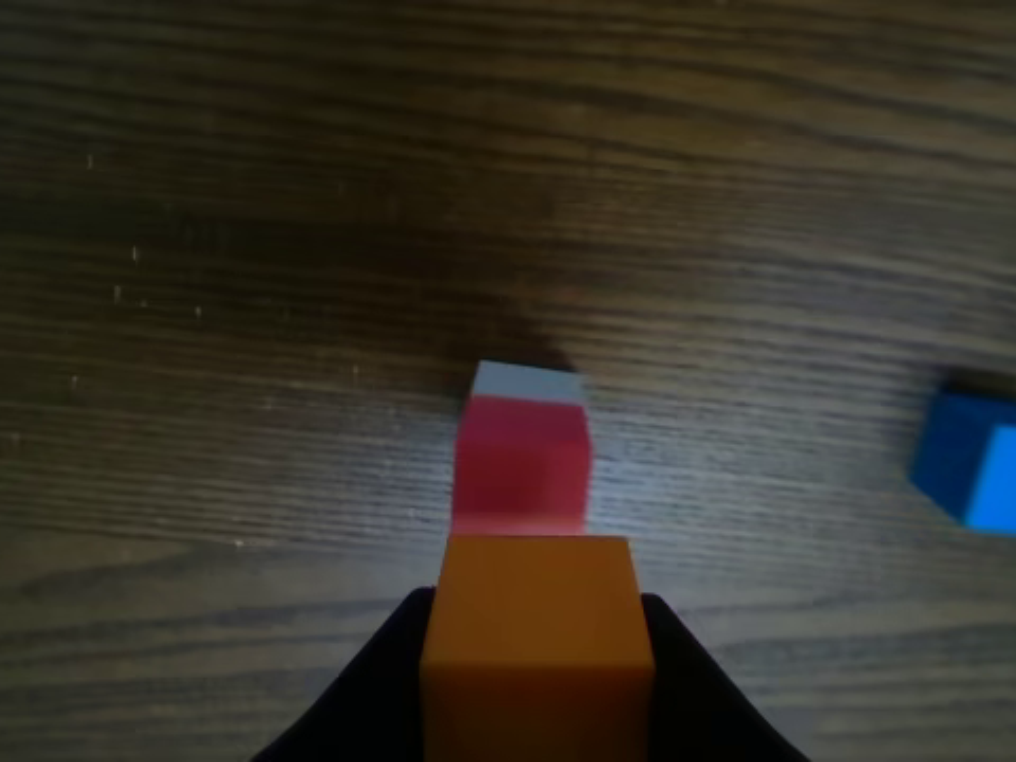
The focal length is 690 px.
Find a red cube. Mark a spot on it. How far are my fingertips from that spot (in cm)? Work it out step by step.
Where the fingertips would meet: pixel (530, 635), depth ≈ 9.7 cm
Red cube: pixel (523, 460), depth ≈ 12.8 cm
Forward = object depth - fingertip depth = 12.8 - 9.7 = 3.1 cm
Right of the fingertips ≈ -0.1 cm
Down from the fingertips ≈ -2.1 cm
Distance = √(forward² + right² + down²) = √(3.1² + (-0.1)² + (-2.1)²) = 3.7 cm
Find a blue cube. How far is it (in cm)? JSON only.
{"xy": [1010, 470], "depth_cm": 15.4}
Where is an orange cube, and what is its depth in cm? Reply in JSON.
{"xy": [536, 610], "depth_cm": 8.7}
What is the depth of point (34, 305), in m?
0.171
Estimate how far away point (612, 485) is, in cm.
18.3
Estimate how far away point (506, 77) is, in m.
0.157
